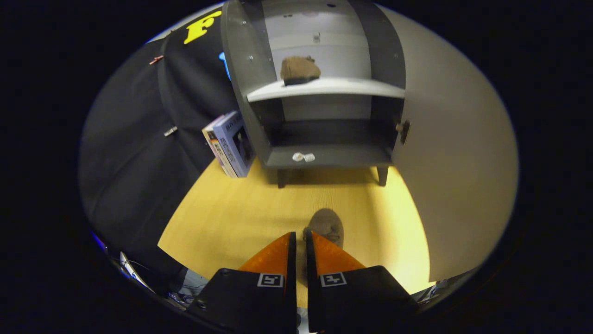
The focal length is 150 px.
- In terms of distance from the camera, does the white shelf at column 324, row 87 exceed the shoe cabinet at column 324, row 155?
A) No
B) Yes
- A) No
- Distance of the wooden floor at column 231, row 213 from the lens?
A) 71 cm
B) 13 cm
C) 23 cm
D) 41 cm
- D) 41 cm
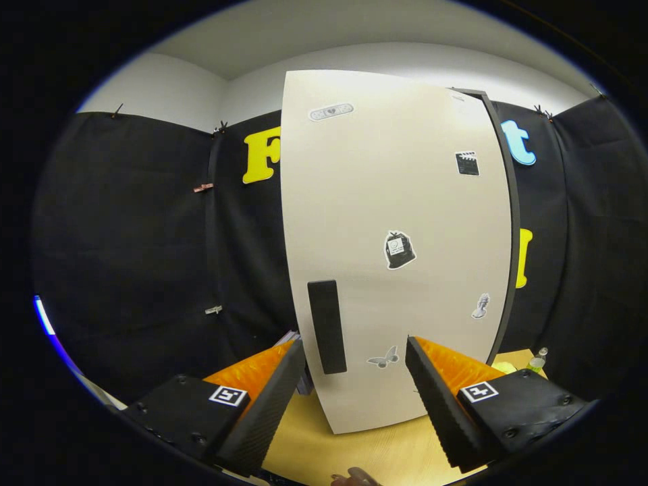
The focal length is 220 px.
- Distance of the spot at pixel column 523, row 280 from the lens?
A) 65 cm
B) 35 cm
- A) 65 cm
